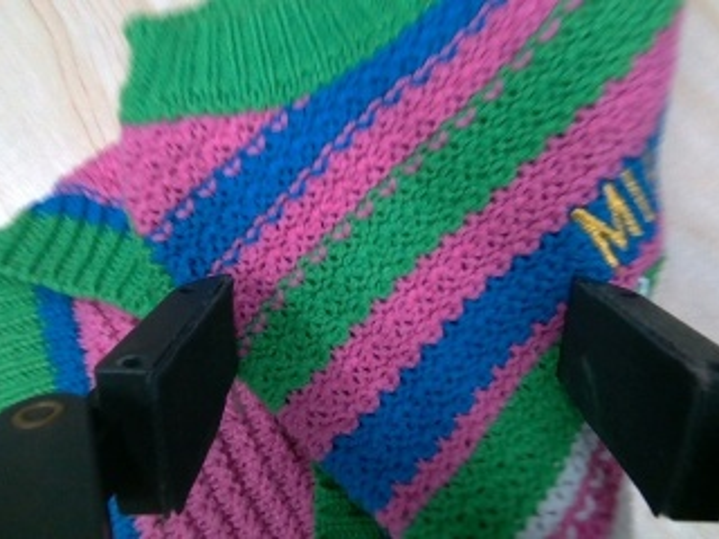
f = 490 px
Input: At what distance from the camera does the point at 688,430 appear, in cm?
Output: Roughly 6.2 centimetres from the viewpoint.
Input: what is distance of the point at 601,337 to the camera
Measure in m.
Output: It's about 0.080 metres away.
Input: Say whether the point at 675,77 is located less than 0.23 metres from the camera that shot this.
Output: Yes
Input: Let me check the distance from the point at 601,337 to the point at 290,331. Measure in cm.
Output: Roughly 5.4 centimetres in a straight line.
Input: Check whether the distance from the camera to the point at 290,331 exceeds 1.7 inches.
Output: Yes
